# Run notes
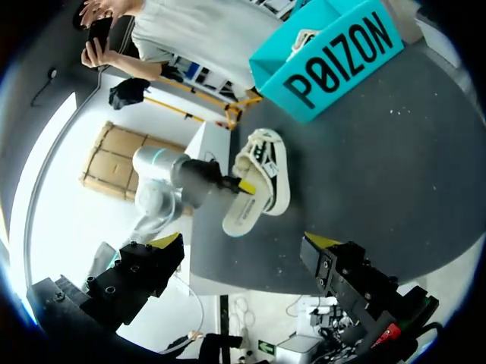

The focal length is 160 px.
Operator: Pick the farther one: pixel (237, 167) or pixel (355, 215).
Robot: pixel (237, 167)
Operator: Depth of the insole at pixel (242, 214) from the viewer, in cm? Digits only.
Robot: 32.3
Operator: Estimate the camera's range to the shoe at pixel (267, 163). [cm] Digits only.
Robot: 36.7
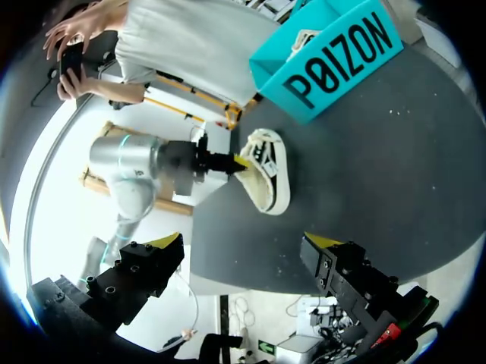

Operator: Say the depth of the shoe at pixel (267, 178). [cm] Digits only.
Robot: 34.9
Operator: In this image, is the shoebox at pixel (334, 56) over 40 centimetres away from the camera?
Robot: nope
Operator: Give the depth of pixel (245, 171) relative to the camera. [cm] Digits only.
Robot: 39.1
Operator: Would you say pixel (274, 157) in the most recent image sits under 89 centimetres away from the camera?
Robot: yep
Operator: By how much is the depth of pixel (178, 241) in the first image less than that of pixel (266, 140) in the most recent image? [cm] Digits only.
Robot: 30.7
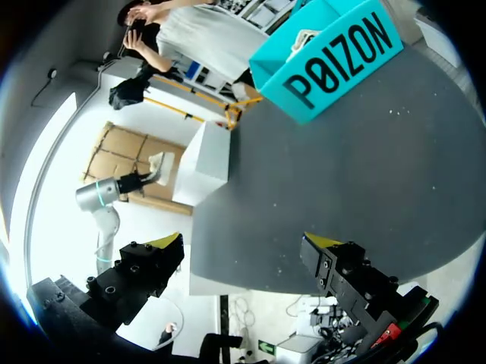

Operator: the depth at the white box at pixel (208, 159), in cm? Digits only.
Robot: 63.7
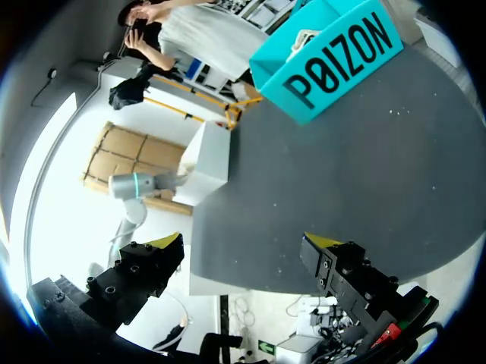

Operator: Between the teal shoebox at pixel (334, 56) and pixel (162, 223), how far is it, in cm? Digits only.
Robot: 177.2
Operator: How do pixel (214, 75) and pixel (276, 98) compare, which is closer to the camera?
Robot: pixel (276, 98)
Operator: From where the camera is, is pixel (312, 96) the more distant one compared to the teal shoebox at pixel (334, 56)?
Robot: yep
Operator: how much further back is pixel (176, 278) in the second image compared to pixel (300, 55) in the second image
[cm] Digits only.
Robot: 107.1
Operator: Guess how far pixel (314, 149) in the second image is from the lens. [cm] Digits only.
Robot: 33.7
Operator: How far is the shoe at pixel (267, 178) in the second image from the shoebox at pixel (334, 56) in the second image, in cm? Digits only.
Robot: 31.0
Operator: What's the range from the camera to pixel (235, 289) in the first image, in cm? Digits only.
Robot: 121.6
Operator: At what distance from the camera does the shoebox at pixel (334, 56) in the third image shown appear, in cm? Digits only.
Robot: 21.0
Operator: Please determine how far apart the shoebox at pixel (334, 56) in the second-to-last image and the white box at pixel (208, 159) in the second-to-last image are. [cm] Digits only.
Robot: 55.7
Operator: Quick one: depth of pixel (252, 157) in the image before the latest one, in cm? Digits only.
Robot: 54.6
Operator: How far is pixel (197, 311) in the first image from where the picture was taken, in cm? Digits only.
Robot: 124.2
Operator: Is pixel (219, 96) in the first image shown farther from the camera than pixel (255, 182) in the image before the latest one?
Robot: yep
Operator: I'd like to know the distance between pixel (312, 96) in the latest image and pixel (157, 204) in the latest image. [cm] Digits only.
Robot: 156.0
